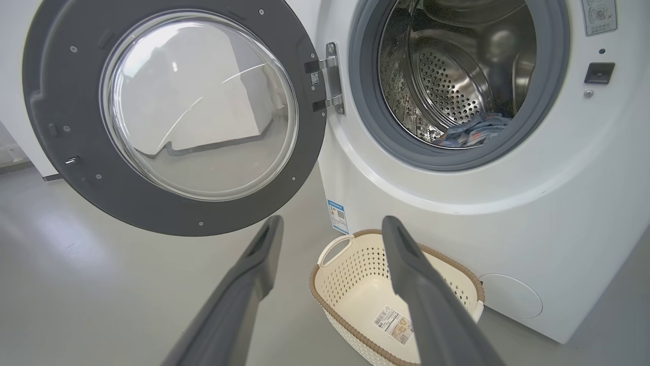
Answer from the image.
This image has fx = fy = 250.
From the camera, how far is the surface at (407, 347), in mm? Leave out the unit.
453

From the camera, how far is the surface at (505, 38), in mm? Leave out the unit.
531

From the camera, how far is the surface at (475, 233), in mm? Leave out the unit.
419

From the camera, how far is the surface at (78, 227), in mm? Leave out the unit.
1035

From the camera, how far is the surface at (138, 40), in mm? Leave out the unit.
316

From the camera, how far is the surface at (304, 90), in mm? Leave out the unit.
458

